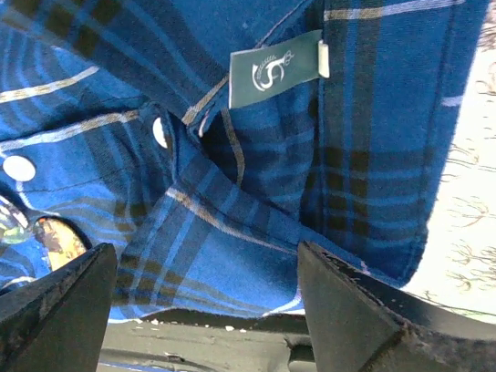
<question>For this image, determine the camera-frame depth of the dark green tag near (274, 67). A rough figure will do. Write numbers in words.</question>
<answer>eleven centimetres</answer>
